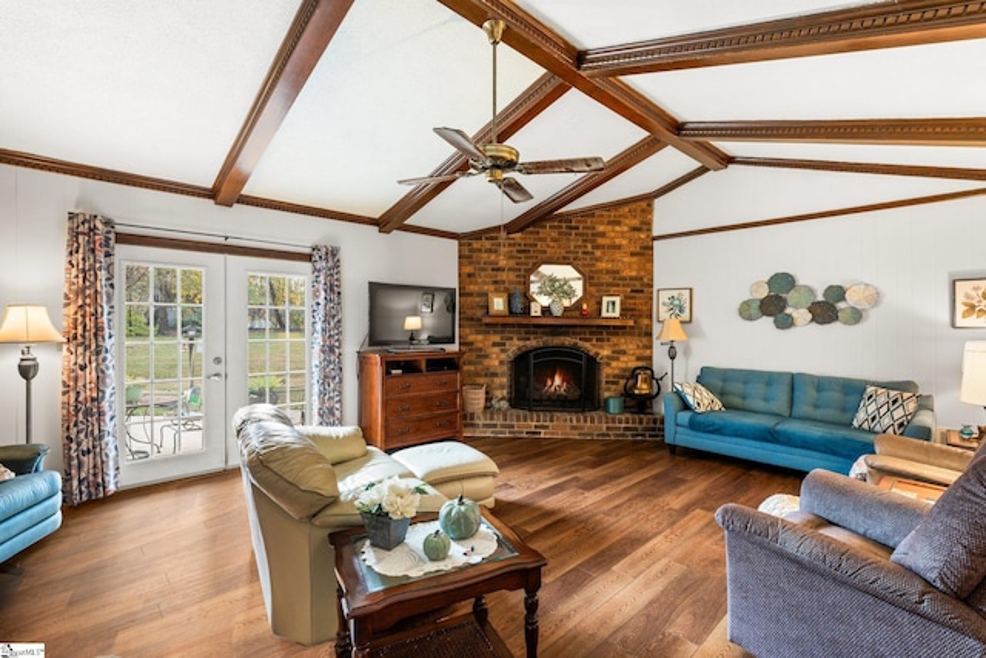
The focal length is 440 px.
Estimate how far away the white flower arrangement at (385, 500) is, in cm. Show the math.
Edges: (341, 495), (420, 503)
Actual span ≈ 28.4 cm
Span in the image = √((420 − 341)² + (503 − 495)²) = 79 px
Distance = focal length × actual span / span in the image = 440 × 28.4 / 79 = 158.2 cm
